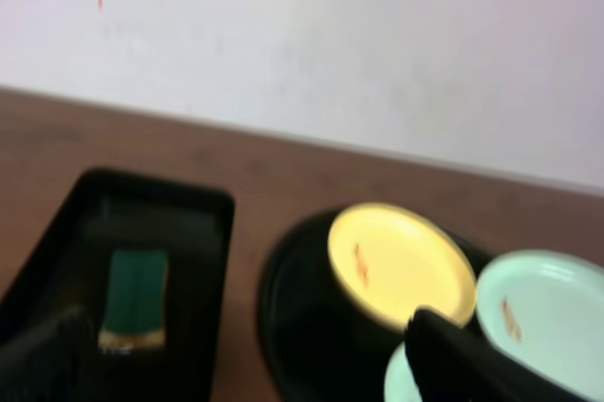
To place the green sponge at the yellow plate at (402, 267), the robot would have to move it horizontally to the right in the image.
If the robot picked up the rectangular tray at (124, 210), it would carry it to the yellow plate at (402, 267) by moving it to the right in the frame.
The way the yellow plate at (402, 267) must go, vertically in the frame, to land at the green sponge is down.
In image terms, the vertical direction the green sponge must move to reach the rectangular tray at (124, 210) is up.
